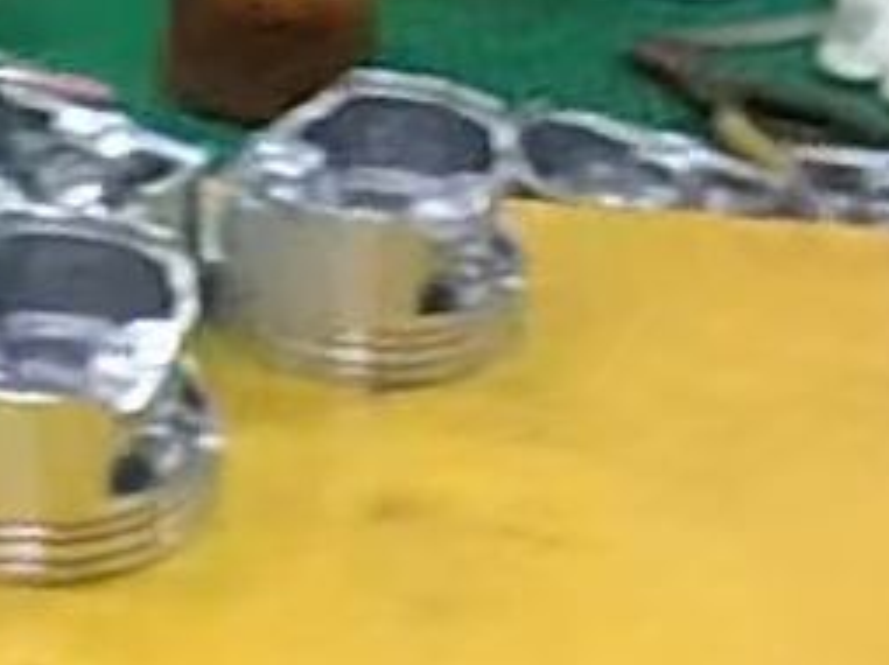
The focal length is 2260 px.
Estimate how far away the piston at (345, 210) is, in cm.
61.0
